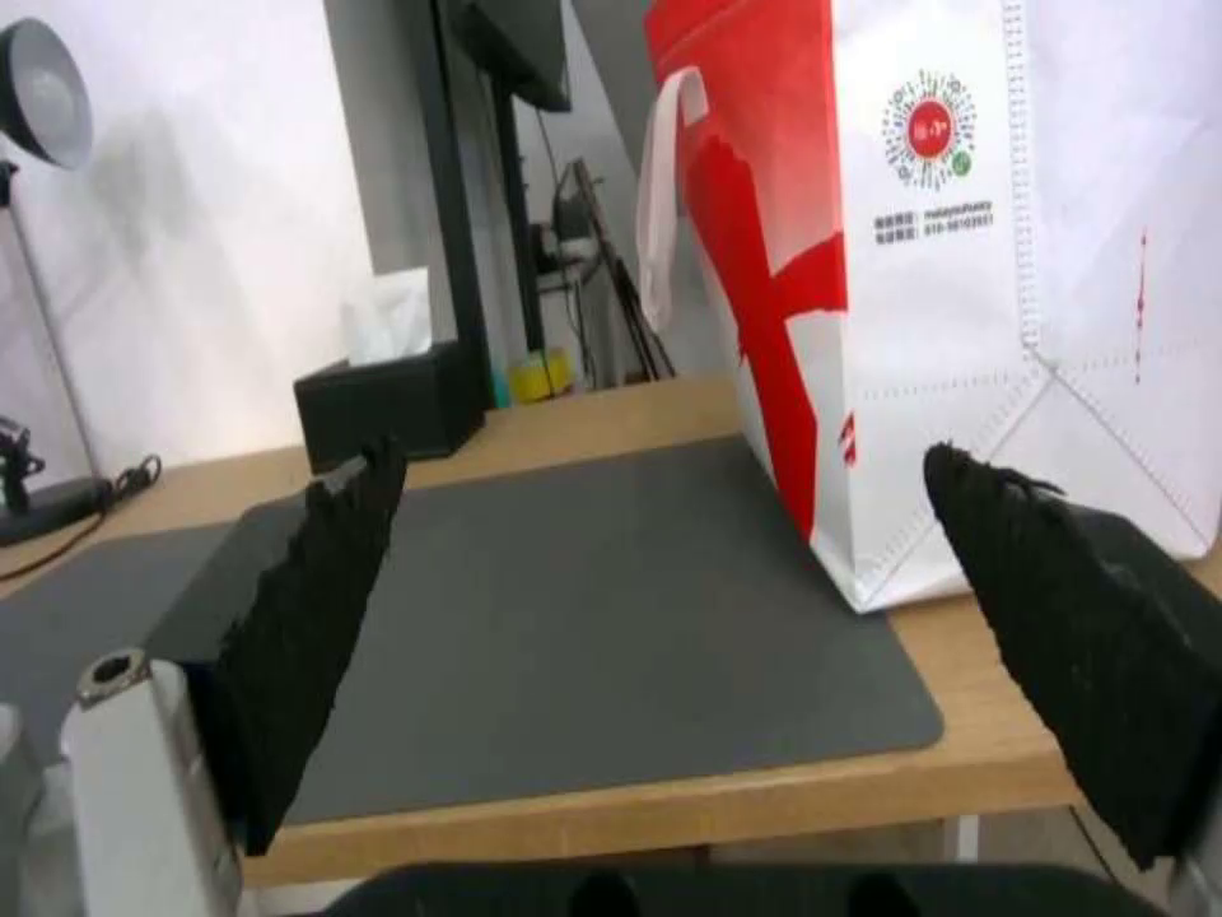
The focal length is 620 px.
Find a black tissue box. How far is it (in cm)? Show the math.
Pixel: (421, 399)
Edge pixels: (302, 426), (481, 392)
Size in pixels = sqrt((481 - 302)**2 + (426 - 392)**2) = 182 px
Real size ~ 22.8 cm
Distance from the camera = focal length * real size / size in pixels = 620 * 22.8 / 182 = 77.7 cm
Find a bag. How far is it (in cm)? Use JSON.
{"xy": [952, 201], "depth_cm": 31.4}
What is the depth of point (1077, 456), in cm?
33.5
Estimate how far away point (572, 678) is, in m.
0.369
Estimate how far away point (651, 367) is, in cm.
321.2
